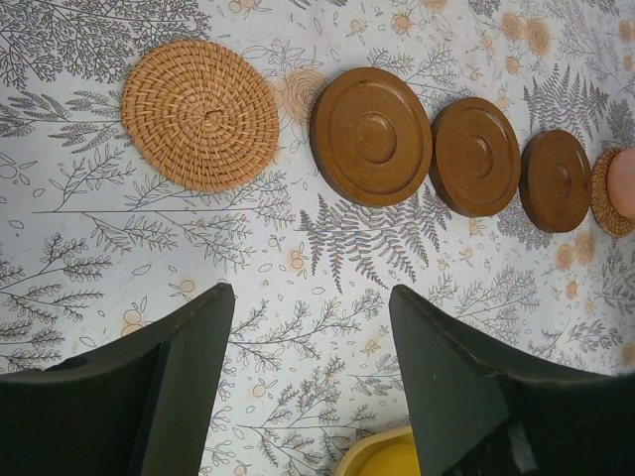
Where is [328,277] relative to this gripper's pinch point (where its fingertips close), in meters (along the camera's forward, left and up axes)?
(0.144, -0.011, -0.007)

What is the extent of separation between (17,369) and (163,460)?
0.18 meters

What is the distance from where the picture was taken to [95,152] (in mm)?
226

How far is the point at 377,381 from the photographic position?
0.31m

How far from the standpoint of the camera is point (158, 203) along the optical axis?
0.24 meters

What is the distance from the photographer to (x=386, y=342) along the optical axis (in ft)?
1.04

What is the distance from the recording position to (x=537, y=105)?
1.324 feet

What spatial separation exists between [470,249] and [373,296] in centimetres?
11.4

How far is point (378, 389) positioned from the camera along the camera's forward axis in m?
0.31

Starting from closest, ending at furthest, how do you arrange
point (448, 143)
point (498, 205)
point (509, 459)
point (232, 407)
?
point (509, 459) < point (232, 407) < point (448, 143) < point (498, 205)

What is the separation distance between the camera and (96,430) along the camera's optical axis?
2.37 inches

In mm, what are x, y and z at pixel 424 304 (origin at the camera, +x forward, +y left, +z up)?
(119, -32, -19)

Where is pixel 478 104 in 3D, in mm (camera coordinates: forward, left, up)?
(350, -145, 127)

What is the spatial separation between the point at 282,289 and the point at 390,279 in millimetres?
95

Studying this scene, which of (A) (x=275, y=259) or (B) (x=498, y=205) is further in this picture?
(B) (x=498, y=205)

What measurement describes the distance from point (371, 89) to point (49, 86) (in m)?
0.21

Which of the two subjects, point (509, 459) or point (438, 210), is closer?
point (509, 459)

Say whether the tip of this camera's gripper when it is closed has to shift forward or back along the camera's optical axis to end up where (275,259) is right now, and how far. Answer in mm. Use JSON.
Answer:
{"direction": "forward", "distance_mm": 126}

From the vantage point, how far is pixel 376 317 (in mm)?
312

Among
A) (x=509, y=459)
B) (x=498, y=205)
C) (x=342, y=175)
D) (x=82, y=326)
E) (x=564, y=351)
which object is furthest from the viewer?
(x=564, y=351)

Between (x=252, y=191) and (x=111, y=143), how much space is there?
0.09m

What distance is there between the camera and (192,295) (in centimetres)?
25.0

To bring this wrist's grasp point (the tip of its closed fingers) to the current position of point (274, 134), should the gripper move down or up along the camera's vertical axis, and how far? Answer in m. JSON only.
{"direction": "up", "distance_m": 0.095}

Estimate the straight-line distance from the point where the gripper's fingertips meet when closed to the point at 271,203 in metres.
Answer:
0.14

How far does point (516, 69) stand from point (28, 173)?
0.43 m

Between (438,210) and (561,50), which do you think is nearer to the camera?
(438,210)

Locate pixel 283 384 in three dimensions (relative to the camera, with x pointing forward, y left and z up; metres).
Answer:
(0.277, 0.026, -0.101)
